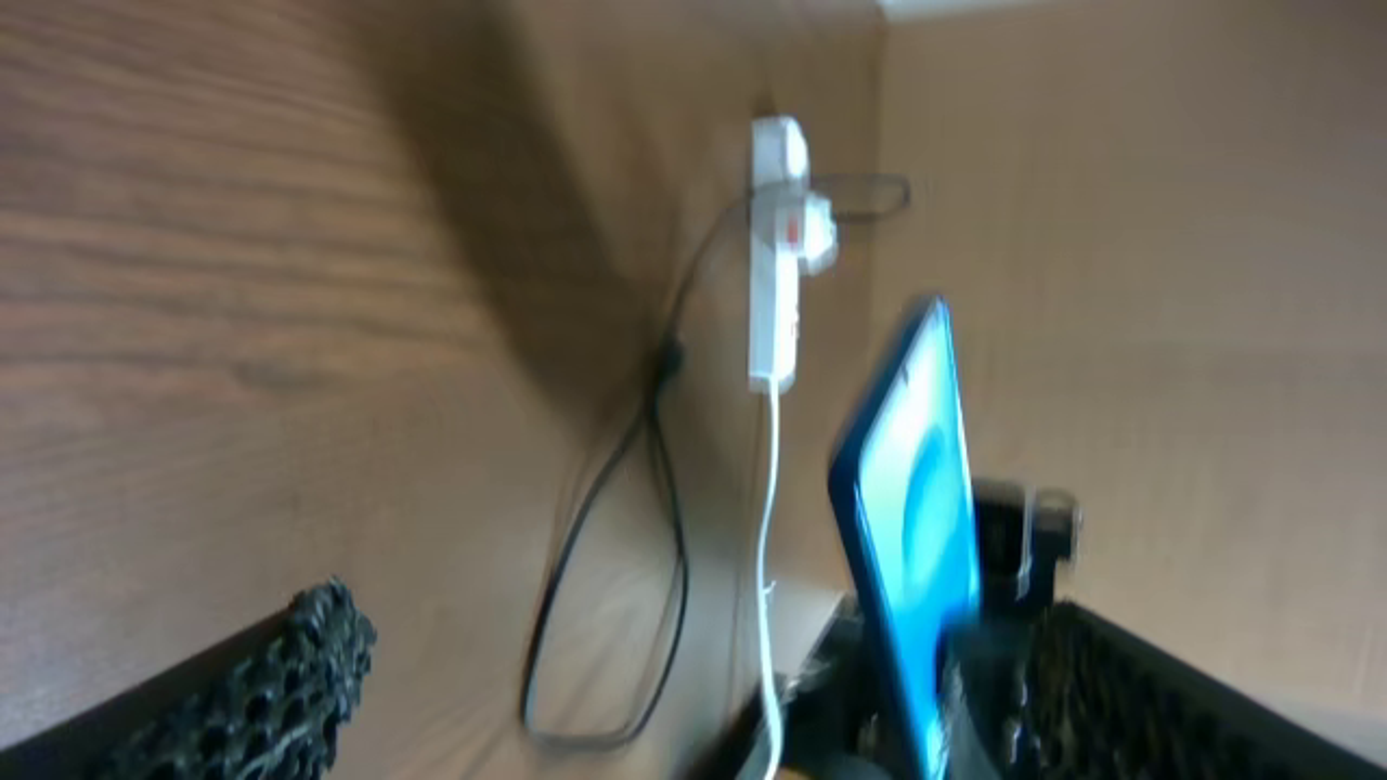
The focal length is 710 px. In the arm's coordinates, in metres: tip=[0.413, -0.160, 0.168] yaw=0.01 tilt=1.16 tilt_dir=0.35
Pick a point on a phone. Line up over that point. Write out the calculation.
Phone: at (898, 473)
Spot straight below the gripper: (29, 481)
Gap right in the image ≈ 0.090 m
Gap up in the image ≈ 0.003 m
Image right, in the arm's axes = (cos(yaw), sin(yaw)) = (cos(0.01), sin(0.01)) = (1.000, 0.010)
Image up, in the arm's axes = (-sin(yaw), cos(yaw)) = (-0.010, 1.000)
Move = gap right * image right + gap up * image up = 0.090 * (1.000, 0.010) + 0.003 * (-0.010, 1.000) = (0.090, 0.004) m
New position = tip + move = (0.413, -0.160) + (0.090, 0.004) = (0.503, -0.156) m
Length of the move = sqrt(0.090^2 + 0.004^2) = 0.090 m
Lined up already (within 0.02 m)? 0.090 >= 0.02, so no
